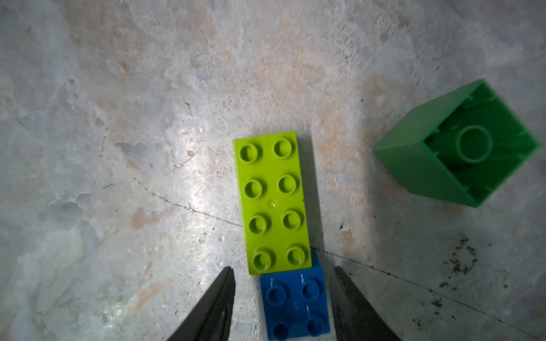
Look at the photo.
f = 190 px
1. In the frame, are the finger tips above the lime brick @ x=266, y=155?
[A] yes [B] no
B
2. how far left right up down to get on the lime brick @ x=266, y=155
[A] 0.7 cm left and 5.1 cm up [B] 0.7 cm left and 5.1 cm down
A
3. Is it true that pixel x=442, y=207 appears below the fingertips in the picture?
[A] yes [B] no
B
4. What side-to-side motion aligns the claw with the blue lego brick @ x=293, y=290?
0.7 cm right
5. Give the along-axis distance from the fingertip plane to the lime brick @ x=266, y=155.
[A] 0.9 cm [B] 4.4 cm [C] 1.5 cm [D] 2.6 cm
D
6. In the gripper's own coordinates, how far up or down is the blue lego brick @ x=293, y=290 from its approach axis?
0.6 cm down
